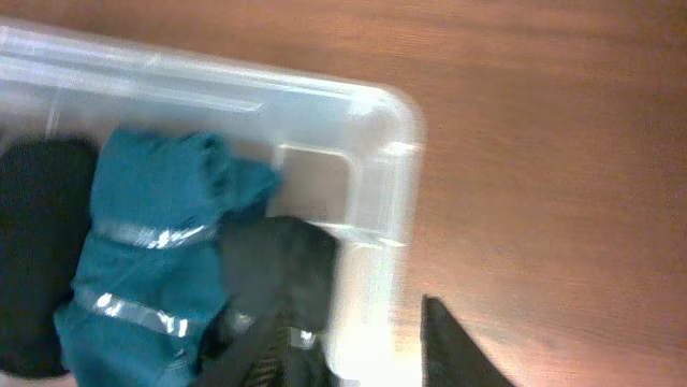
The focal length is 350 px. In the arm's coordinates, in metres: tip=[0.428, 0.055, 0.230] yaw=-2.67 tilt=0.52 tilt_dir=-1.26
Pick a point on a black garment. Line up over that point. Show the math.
Black garment: at (46, 166)
Where the gripper would land: (322, 260)
Offset right in the picture ≈ -0.207 m
Offset up in the picture ≈ 0.067 m
Picture right, in the arm's axes = (cos(yaw), sin(yaw)) = (cos(-2.67), sin(-2.67)) = (-0.891, -0.454)
Picture up, in the arm's axes = (-sin(yaw), cos(yaw)) = (0.454, -0.891)
Move = offset right * picture right + offset up * picture up = -0.207 * (-0.891, -0.454) + 0.067 * (0.454, -0.891) = (0.215, 0.034) m
New position = tip + move = (0.428, 0.055) + (0.215, 0.034) = (0.643, 0.089) m
Distance to move = sqrt(0.215^2 + 0.034^2) = 0.218 m
Already lined up (within 0.02 m)? 0.218 >= 0.02, so no
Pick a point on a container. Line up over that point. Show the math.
Container: at (330, 128)
Where the gripper would land: (322, 260)
Offset right in the picture ≈ 0.005 m
Offset up in the picture ≈ 0.098 m
Picture right, in the arm's axes = (cos(yaw), sin(yaw)) = (cos(-2.67), sin(-2.67)) = (-0.891, -0.454)
Picture up, in the arm's axes = (-sin(yaw), cos(yaw)) = (0.454, -0.891)
Move = offset right * picture right + offset up * picture up = 0.005 * (-0.891, -0.454) + 0.098 * (0.454, -0.891) = (0.040, -0.090) m
New position = tip + move = (0.428, 0.055) + (0.040, -0.090) = (0.468, -0.035) m
Distance to move = sqrt(0.040^2 + (-0.090)^2) = 0.098 m
Already lined up (within 0.02 m)? 0.098 >= 0.02, so no
